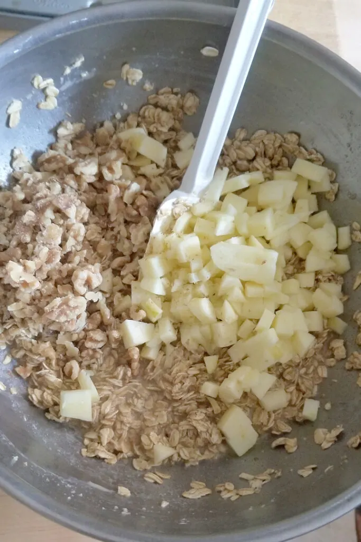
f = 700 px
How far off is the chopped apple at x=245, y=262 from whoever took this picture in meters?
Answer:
About 0.399 metres.
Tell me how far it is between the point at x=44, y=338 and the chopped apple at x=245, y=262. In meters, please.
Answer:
About 0.123 metres.
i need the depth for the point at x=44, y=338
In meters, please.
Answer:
About 0.402 metres.
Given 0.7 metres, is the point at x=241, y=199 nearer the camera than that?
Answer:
Yep.
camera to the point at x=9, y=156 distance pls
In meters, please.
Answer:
About 0.418 metres.
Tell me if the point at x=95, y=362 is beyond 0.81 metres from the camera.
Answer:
Nope.
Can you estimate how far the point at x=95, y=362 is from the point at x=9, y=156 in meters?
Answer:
About 0.133 metres.
